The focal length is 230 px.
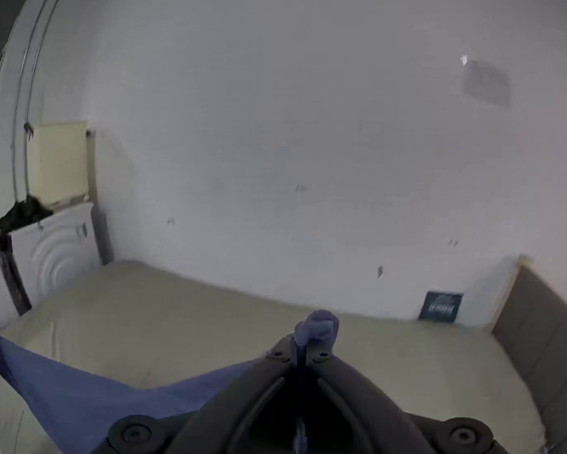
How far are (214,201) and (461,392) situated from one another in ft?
3.735

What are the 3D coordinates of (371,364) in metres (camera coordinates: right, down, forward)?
(0.265, 0.428, 0.606)

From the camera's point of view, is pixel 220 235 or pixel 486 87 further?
pixel 220 235

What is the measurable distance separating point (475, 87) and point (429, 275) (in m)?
0.754

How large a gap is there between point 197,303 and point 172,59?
3.603 ft

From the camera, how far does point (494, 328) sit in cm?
64.1

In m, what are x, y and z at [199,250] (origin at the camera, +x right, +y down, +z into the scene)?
(-0.397, 0.107, 1.059)

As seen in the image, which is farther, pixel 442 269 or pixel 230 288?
pixel 230 288

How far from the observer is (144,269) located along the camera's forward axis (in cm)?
113.0

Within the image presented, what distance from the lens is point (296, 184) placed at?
33.32 inches

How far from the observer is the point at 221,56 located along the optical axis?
774 mm

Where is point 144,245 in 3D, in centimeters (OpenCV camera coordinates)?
(-79.0, 9.5, 117.7)

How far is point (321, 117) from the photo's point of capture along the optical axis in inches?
29.66

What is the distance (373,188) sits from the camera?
771mm

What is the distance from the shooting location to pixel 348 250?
2.820ft

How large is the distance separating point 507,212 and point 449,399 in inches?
28.28

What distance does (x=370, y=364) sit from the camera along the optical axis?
609 millimetres

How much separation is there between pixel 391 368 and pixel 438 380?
15.9 centimetres

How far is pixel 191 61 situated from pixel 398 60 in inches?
32.57

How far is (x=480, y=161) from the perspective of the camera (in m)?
0.621

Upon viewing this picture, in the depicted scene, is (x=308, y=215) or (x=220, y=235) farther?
(x=220, y=235)
